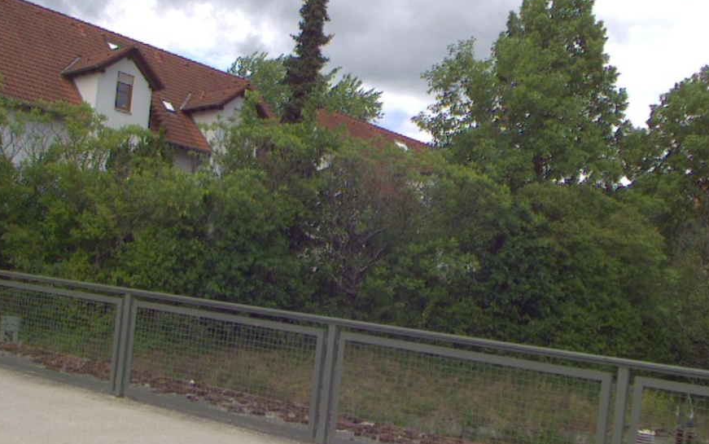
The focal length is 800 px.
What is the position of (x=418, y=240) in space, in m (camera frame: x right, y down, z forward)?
(1.89, 0.54, 23.78)

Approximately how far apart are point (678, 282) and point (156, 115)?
2117cm

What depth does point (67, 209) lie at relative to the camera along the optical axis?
68.8ft

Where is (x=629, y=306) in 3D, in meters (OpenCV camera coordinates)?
(8.50, 2.54, 24.77)

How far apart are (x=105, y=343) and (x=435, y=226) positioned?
9740 mm

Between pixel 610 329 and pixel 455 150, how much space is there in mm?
7383

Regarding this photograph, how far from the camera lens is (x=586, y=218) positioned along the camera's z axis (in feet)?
82.1

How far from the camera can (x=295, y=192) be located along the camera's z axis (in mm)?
23983

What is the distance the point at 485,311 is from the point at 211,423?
1669 centimetres

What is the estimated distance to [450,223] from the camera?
78.9 ft

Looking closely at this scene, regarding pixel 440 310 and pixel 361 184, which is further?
pixel 361 184

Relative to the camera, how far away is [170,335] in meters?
21.5

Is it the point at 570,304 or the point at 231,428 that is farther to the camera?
the point at 570,304

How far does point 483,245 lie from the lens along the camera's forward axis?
23337 mm

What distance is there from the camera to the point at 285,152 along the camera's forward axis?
25649 millimetres

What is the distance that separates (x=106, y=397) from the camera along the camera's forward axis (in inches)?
328

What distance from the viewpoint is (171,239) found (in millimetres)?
20928

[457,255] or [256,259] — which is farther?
[457,255]

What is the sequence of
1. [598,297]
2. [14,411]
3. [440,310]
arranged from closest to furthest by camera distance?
[14,411] → [440,310] → [598,297]

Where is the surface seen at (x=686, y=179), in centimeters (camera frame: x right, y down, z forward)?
(1256, -150, 3087)

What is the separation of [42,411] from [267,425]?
81.6 inches

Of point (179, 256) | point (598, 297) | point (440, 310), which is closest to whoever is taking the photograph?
point (179, 256)

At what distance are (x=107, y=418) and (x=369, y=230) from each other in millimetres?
15904
